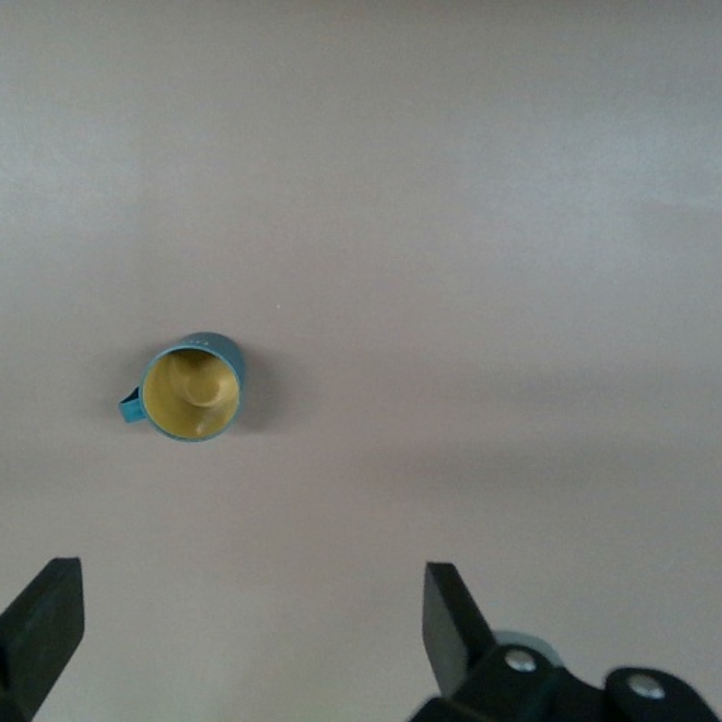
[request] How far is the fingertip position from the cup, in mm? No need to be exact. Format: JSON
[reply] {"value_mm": 412}
